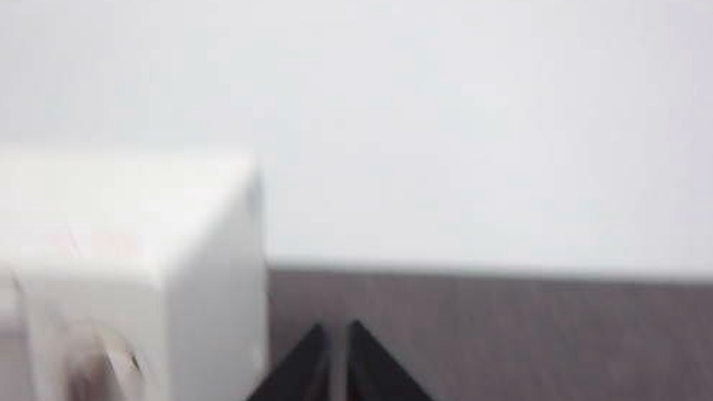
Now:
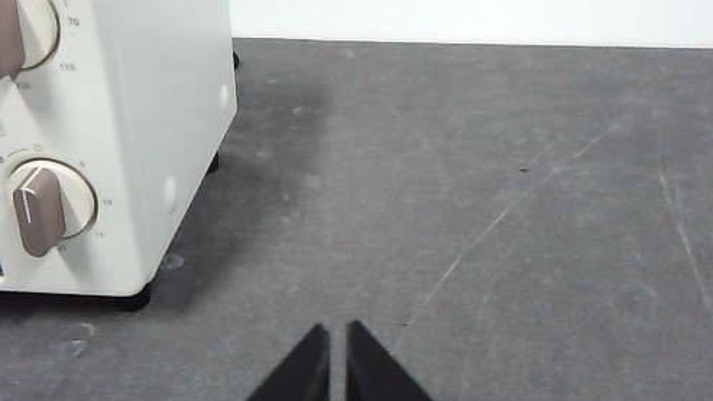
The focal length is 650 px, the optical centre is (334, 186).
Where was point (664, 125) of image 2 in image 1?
[663, 373]
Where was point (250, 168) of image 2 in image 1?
out of view
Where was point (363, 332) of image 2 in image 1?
on the gripper
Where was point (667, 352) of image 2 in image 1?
out of view
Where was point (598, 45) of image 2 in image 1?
[597, 274]
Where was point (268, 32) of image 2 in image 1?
[294, 261]
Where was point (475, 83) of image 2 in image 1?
[485, 320]
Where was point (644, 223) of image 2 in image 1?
out of view
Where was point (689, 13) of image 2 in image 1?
[678, 247]
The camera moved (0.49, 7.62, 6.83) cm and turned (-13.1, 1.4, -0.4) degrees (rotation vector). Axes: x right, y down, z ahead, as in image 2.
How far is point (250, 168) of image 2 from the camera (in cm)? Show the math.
In image 1: out of view, so can't triangulate
Depth ≈ 45.3 cm
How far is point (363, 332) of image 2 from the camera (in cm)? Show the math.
In image 1: it moves with the camera, so can't triangulate
Depth ≈ 11.4 cm
